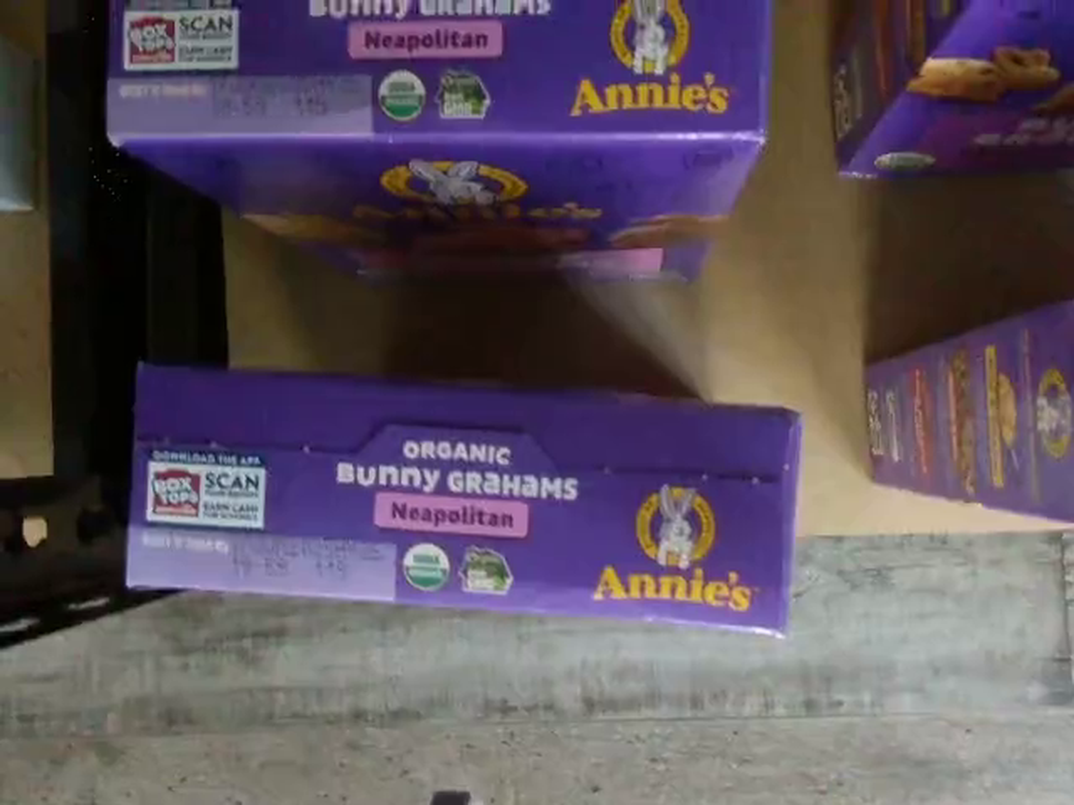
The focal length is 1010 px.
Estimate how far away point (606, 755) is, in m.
0.470
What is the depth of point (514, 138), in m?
0.206
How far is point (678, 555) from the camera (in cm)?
20.1
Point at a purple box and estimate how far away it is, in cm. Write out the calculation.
Location: (281, 485)
Endpoints: (134, 473), (792, 521)
Size in the image = √((792 - 134)² + (521 - 473)²) = 660 px
Actual size ≈ 13.4 cm
Distance = focal length · actual size / size in the image = 1010 · 13.4 / 660 = 20.5 cm
